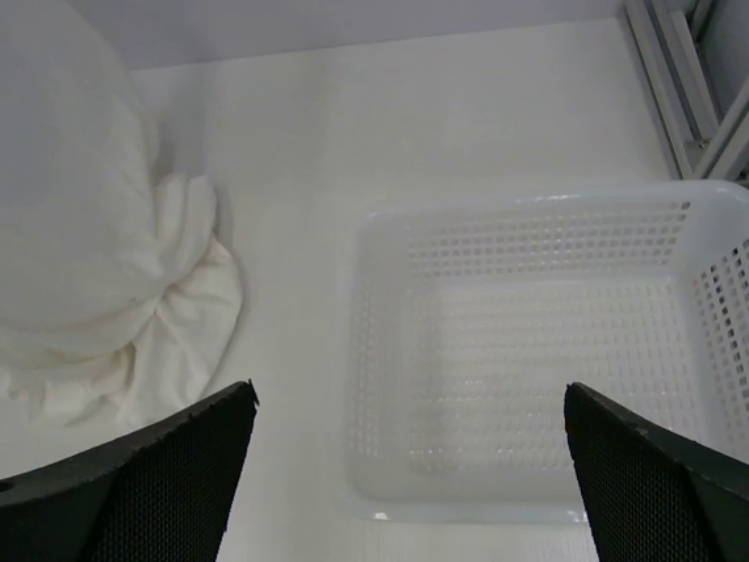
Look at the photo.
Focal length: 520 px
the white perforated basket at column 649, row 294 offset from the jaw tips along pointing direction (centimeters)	25.8
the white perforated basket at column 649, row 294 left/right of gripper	right
